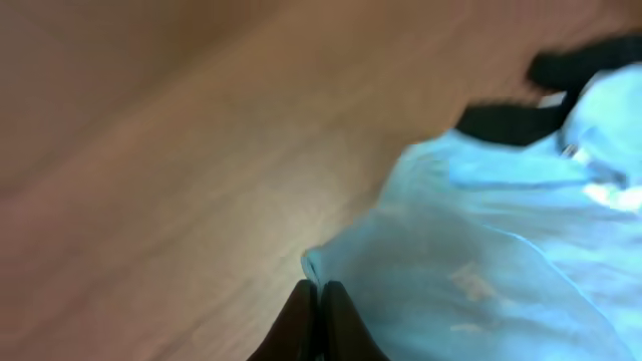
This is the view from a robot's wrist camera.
Find the distance between the surface at x=107, y=161 and the camera.
Approximately 361 millimetres

Depth estimate for the surface at x=237, y=303, please.
Approximately 320 millimetres

What's the distance from my viewpoint to the surface at x=322, y=104?
Approximately 352 millimetres

what is distance of the surface at x=283, y=220 to the camera
Approximately 332 millimetres

dist the surface at x=82, y=338 to the surface at x=58, y=113?
Approximately 243 millimetres

How far back from the lens is the surface at x=82, y=338?
Approximately 326 millimetres

What's the range from the camera to the surface at x=58, y=113?
Approximately 362 millimetres

